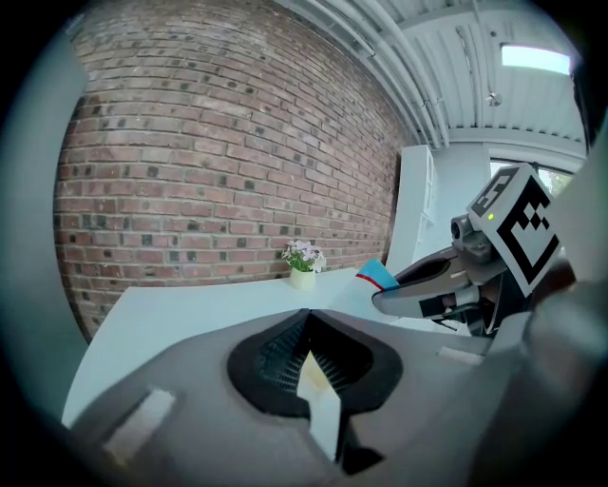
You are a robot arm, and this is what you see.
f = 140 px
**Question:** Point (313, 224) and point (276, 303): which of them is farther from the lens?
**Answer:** point (313, 224)

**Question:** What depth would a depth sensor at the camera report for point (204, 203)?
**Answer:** 436 mm

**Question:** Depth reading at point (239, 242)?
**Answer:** 541 mm

